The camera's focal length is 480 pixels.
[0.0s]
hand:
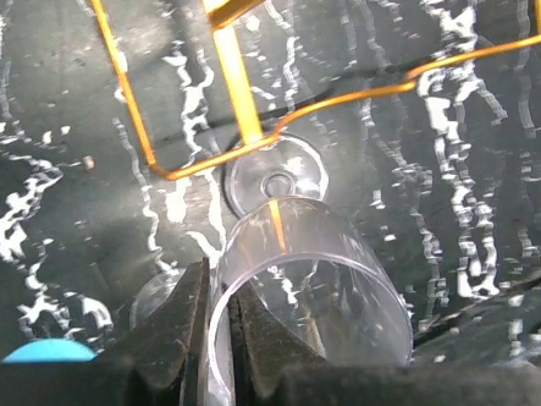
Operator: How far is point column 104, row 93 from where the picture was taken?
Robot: The depth is 288 millimetres.
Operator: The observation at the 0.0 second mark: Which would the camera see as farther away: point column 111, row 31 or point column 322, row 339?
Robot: Looks like point column 111, row 31.
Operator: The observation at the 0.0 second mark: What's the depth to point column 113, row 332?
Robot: 318 millimetres, roughly.
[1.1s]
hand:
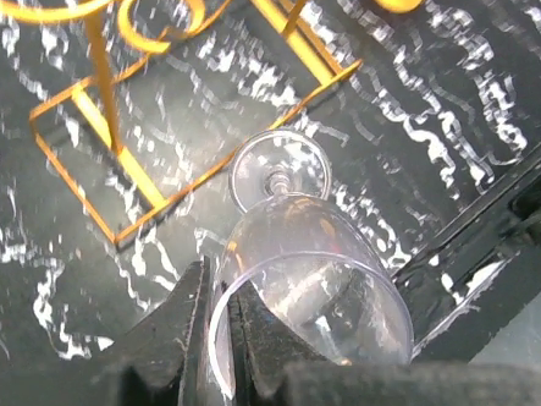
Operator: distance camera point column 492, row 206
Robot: Roughly 619 millimetres.
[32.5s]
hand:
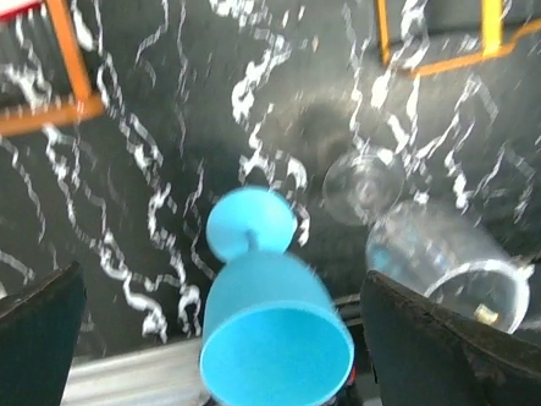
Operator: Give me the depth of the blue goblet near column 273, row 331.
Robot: It's roughly 310 millimetres from the lens.
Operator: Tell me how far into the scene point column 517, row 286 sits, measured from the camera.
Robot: That's 248 millimetres.
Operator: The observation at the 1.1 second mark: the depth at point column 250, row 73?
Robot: It's about 571 millimetres away.
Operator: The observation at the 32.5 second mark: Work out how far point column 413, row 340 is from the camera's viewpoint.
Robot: About 107 millimetres.
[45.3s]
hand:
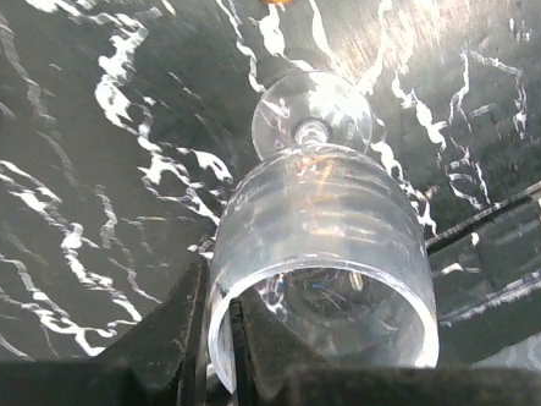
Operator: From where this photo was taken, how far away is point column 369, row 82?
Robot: Roughly 307 millimetres.
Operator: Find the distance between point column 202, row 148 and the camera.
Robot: Its depth is about 313 millimetres.
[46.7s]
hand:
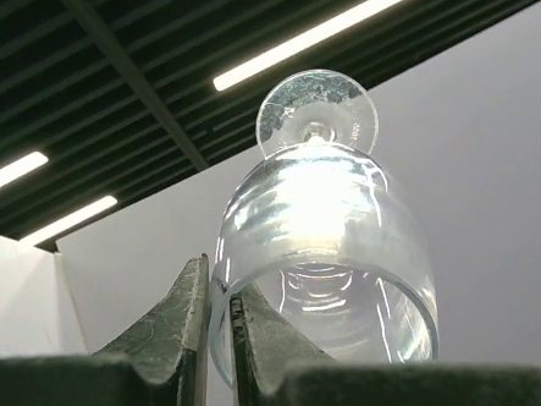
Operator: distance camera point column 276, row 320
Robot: Approximately 100 millimetres.
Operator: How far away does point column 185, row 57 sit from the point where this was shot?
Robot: Maybe 2319 millimetres.
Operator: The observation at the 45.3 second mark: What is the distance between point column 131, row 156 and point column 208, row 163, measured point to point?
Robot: My estimate is 51 millimetres.
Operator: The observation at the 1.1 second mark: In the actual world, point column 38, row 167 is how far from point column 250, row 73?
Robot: Looks like 263 millimetres.
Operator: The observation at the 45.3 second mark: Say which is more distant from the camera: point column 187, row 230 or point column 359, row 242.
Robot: Point column 187, row 230 is deeper.
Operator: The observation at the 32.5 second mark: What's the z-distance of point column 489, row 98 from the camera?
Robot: Its depth is about 394 millimetres.
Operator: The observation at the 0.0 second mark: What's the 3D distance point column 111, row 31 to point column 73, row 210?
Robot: My estimate is 113 millimetres.
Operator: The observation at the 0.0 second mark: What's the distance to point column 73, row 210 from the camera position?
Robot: Somewhere near 293 millimetres.
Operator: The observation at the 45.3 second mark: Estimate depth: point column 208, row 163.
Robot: Roughly 317 millimetres.
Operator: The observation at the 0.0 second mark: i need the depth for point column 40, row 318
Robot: Looks like 296 millimetres.
